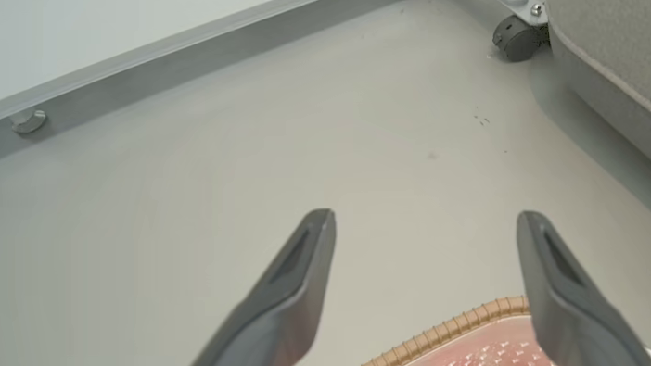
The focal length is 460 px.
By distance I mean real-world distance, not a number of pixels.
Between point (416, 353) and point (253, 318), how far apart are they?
0.177m

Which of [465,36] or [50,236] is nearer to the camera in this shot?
[50,236]

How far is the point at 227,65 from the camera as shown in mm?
619

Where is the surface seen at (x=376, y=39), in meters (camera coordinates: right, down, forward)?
(0.071, -0.194, 0.624)

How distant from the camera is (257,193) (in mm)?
496

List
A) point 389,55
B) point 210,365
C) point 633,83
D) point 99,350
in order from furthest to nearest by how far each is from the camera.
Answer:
1. point 389,55
2. point 99,350
3. point 633,83
4. point 210,365

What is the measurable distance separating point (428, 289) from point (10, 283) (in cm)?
39.1

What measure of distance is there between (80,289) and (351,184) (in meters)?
0.270

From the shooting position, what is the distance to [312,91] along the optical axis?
57.6 cm

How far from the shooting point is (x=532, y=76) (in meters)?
0.556

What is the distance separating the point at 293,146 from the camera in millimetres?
526

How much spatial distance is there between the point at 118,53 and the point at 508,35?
449 mm

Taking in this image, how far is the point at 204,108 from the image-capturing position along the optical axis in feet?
1.894

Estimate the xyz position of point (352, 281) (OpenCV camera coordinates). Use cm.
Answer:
(2.6, 9.1, 42.3)

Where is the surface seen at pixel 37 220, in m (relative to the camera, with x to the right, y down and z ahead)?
(-0.287, 0.039, 0.513)

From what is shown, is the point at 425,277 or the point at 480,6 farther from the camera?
the point at 480,6

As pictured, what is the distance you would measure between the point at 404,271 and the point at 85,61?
397 mm

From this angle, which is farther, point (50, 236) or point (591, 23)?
point (50, 236)

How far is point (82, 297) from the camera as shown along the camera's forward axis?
453 mm

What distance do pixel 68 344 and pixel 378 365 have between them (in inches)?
12.65

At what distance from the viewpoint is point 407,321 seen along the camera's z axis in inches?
15.52

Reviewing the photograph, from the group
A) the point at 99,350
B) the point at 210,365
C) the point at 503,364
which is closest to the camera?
the point at 210,365

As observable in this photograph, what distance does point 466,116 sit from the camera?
20.73 inches
